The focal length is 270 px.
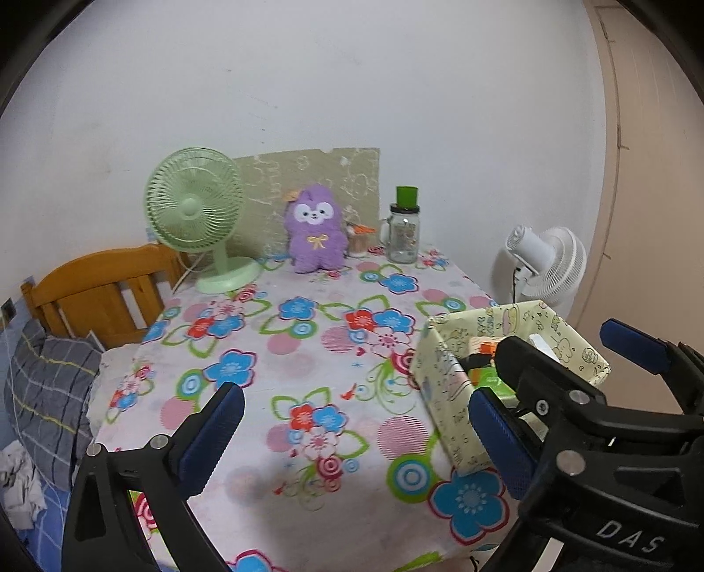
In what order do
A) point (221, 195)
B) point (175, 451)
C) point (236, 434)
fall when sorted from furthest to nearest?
point (221, 195) > point (236, 434) > point (175, 451)

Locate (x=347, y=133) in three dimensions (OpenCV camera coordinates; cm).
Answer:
(-1.8, -44.5, 58.9)

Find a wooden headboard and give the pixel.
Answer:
[101,282]

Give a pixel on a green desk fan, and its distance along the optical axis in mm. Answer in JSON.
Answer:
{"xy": [196, 211], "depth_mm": 413}

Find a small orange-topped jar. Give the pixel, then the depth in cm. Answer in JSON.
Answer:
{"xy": [359, 240], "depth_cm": 66.3}

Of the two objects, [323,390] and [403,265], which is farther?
[403,265]

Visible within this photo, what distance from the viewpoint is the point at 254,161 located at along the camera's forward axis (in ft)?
1.906

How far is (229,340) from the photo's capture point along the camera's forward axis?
41.7 centimetres

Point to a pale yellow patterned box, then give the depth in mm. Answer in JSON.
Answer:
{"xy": [445, 396], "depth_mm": 243}

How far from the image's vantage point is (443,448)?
0.835 feet

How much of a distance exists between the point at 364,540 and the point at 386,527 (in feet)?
0.076

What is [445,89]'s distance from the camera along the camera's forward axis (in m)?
0.545

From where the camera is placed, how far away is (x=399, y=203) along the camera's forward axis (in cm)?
59.2

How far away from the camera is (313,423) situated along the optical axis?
29.0 cm

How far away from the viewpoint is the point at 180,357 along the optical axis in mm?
375

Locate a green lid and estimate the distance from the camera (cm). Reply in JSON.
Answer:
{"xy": [407, 196], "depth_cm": 57.5}

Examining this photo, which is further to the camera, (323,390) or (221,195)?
(221,195)

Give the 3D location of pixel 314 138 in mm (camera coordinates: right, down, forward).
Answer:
(-102, -425, 582)

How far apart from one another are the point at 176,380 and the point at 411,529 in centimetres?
36.4

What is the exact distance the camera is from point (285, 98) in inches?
19.95

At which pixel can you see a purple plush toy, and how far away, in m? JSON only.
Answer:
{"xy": [313, 229], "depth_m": 0.594}

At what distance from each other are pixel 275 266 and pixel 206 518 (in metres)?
0.582

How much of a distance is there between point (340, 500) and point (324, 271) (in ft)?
1.626
